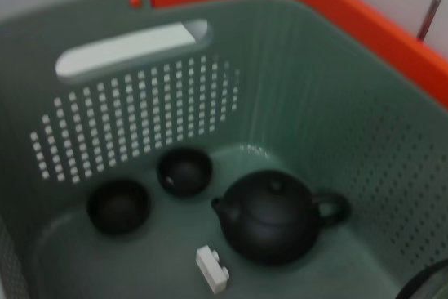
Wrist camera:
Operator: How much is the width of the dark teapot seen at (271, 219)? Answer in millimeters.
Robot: About 77 millimeters
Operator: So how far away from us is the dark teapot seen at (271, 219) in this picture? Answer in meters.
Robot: About 0.387 meters
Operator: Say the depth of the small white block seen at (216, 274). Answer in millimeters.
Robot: About 379 millimeters
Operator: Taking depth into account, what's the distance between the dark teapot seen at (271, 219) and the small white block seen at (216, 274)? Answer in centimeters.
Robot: About 5.8 centimeters
